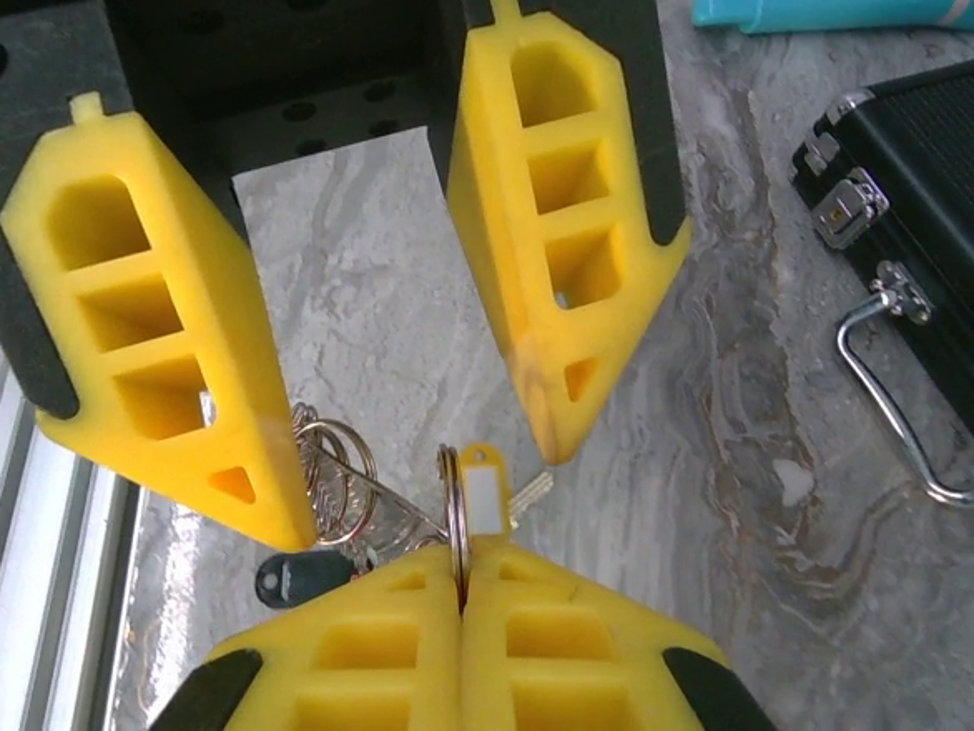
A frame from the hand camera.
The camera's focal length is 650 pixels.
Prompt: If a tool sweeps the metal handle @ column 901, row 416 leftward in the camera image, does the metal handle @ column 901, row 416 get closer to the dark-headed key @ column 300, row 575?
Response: yes

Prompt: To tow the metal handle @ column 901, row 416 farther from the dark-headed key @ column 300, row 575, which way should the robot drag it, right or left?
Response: right

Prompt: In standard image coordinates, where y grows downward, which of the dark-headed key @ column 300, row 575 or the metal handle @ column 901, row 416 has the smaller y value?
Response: the metal handle

